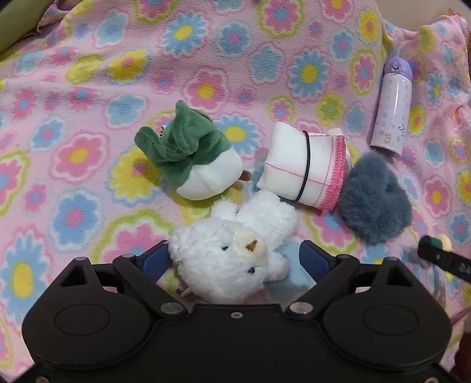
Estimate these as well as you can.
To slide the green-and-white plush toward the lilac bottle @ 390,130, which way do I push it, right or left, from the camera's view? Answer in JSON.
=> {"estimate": "right"}
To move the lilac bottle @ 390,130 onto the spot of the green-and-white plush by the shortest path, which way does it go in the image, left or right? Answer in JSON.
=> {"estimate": "left"}
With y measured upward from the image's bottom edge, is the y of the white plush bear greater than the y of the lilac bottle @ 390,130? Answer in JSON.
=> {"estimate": "no"}
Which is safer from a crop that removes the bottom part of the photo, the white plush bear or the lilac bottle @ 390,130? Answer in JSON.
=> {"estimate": "the lilac bottle"}
